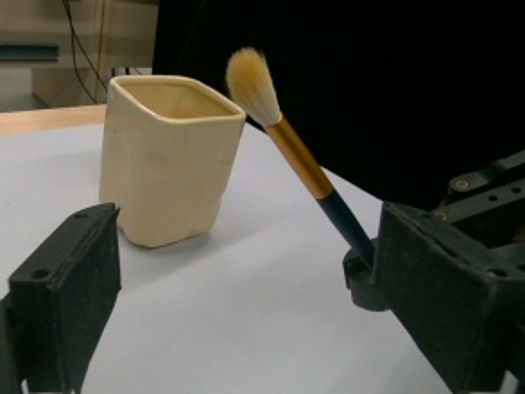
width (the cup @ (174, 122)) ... 3.8 inches
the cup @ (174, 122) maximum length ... 5.3 inches
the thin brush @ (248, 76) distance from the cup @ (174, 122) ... 5.6 inches
